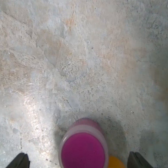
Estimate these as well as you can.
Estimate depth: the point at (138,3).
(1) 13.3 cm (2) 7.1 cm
(1)
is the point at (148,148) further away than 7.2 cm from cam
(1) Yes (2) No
(1)
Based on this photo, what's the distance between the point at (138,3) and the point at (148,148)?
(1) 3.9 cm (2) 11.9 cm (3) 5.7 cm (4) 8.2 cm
(2)
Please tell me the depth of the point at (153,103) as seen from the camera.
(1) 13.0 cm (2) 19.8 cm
(1)
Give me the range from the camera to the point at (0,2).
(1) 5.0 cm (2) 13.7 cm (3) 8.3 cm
(2)
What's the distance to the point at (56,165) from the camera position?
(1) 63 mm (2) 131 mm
(2)
